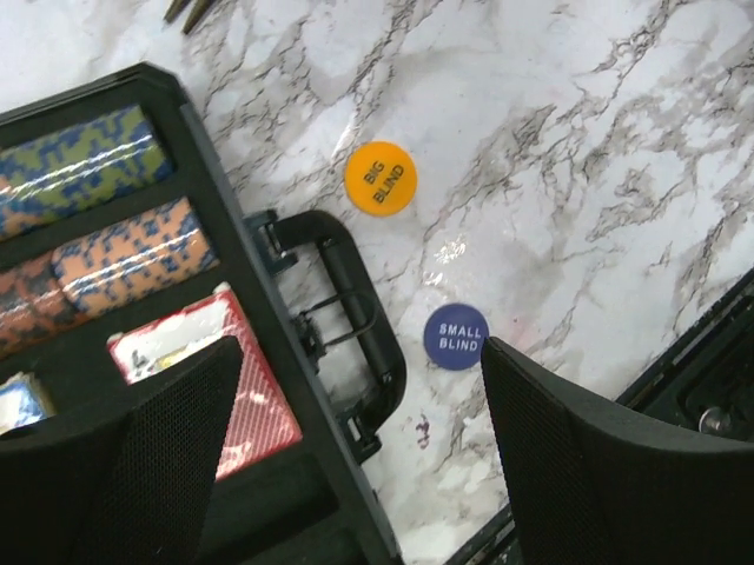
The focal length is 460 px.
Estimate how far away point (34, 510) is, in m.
0.062
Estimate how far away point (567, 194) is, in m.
0.338
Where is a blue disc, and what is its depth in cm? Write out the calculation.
Location: (456, 330)
Edges: (443, 368), (466, 305)
Span in the image = sqrt((466 - 443)^2 + (368 - 305)^2) = 67 px
Physical span ≈ 4.7 cm
Distance = focal length * physical span / span in the image = 460 * 4.7 / 67 = 32.3 cm
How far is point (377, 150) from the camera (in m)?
0.306
